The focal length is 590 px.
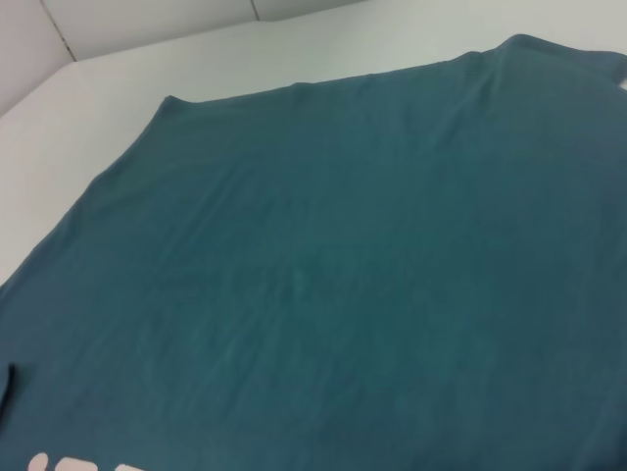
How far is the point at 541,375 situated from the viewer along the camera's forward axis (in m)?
0.302

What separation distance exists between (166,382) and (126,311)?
94 millimetres

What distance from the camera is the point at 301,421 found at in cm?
32.6

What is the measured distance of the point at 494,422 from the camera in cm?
29.0

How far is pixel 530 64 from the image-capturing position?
556 mm

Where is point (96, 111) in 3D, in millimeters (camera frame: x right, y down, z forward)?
(-309, -176, 832)

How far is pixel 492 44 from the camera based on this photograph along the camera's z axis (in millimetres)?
617

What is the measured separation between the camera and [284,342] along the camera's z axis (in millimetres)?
377

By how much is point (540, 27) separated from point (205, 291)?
17.09 inches

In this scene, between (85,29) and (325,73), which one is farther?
(85,29)

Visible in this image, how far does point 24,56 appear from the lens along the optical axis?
3.309ft

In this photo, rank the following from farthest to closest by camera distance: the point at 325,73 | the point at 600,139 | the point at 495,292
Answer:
the point at 325,73, the point at 600,139, the point at 495,292

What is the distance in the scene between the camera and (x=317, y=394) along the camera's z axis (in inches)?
13.23

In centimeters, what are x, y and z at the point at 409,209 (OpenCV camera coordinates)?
(6.7, -2.1, 44.4)

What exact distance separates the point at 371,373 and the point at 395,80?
14.61 inches

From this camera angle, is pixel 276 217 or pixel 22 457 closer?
pixel 22 457

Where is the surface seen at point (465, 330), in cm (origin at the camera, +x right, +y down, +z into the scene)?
(8.4, 5.3, 33.9)

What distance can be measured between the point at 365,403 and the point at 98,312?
245 mm

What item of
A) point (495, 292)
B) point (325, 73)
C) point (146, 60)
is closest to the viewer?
point (495, 292)

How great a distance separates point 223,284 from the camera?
0.444m

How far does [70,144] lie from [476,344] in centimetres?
62.4

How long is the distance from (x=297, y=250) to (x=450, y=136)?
0.166 m

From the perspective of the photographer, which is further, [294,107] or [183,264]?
[294,107]
